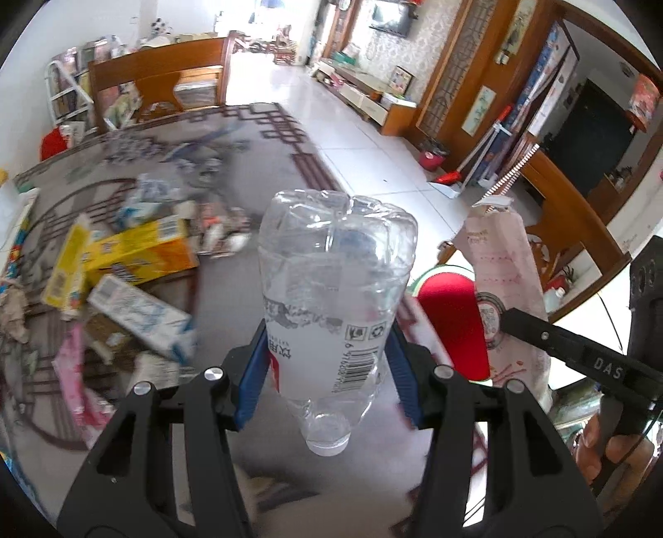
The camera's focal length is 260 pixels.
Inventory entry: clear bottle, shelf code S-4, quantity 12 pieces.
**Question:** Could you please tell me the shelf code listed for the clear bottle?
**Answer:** Shelf code S-4.

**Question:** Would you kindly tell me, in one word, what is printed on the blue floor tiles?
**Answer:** They're white.

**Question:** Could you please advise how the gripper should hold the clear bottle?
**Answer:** Gently, so it isn't crushed.

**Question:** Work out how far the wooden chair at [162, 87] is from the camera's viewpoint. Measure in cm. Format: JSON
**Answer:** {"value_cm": 44.0}

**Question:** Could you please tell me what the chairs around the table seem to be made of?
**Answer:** The chairs seem to be made of wood.

